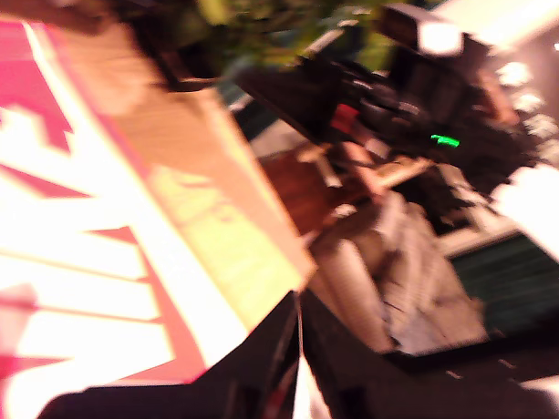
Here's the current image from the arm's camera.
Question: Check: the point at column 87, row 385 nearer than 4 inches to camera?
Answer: no

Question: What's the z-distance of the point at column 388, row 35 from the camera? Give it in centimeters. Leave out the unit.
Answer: 36

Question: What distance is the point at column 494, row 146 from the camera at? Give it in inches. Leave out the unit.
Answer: 14

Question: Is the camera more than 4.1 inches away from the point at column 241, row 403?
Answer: no

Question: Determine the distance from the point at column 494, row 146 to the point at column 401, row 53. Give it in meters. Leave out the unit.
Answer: 0.11

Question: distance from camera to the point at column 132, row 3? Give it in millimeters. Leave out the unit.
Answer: 466

